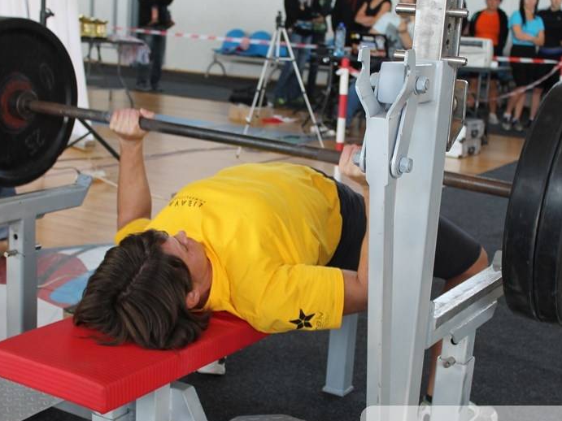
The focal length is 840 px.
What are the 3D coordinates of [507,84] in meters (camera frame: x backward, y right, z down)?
(-10.13, 2.71, -1.50)

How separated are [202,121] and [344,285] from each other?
6443mm

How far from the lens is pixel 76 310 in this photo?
70.5 inches

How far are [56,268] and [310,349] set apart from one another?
127 cm

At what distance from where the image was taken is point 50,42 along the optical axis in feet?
8.55

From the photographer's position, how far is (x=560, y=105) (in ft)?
4.79

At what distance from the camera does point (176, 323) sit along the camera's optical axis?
1.75 meters

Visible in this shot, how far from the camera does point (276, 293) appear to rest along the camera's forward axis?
1821 mm

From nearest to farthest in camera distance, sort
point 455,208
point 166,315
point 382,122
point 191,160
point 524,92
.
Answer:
1. point 382,122
2. point 166,315
3. point 455,208
4. point 191,160
5. point 524,92

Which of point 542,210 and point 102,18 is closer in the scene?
point 542,210

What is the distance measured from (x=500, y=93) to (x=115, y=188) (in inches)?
242

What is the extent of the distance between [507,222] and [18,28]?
1640mm

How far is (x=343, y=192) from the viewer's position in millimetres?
2325

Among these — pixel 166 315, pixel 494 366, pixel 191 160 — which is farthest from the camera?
pixel 191 160

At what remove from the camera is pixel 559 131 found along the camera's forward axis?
1.43m

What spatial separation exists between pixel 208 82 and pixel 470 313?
10.6 metres

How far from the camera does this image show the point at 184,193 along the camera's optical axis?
2.11 meters

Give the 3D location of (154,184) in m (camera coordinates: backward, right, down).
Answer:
(-5.33, -0.80, -0.16)

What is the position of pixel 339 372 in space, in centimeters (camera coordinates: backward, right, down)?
(-263, 18, 51)

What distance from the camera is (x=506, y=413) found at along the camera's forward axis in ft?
8.35

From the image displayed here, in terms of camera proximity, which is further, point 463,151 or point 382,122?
point 463,151

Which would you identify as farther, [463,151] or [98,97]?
[98,97]

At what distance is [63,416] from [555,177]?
1.62 m
